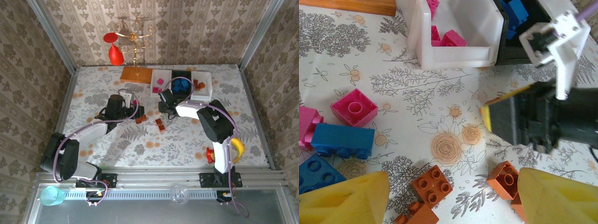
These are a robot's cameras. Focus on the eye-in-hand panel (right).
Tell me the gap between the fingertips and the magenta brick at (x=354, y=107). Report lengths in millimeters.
143 mm.
